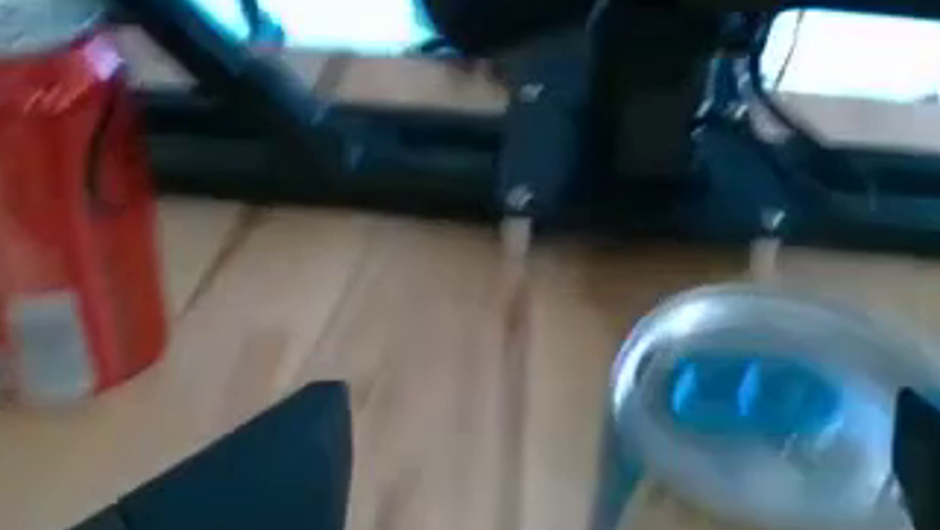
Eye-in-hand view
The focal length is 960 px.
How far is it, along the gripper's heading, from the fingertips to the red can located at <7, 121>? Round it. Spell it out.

Fifteen centimetres.

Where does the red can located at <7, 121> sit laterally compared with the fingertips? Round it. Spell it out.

Left: sixteen centimetres.

